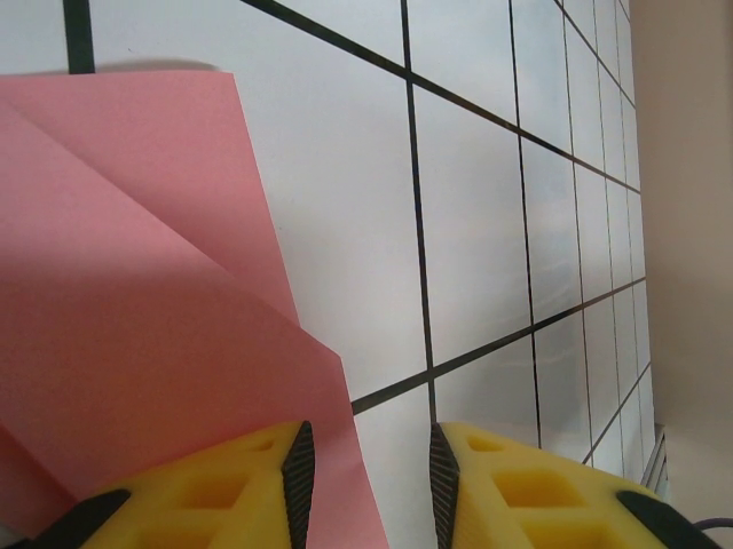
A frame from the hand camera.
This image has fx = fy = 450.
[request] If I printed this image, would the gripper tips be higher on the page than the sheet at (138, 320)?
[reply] No.
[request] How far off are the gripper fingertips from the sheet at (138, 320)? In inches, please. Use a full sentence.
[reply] Distance from the claw tips to the sheet at (138, 320) is estimated at 2.0 in.
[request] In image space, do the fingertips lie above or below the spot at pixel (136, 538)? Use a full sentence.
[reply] The fingertips appear above the spot at pixel (136, 538) in the 2D image.
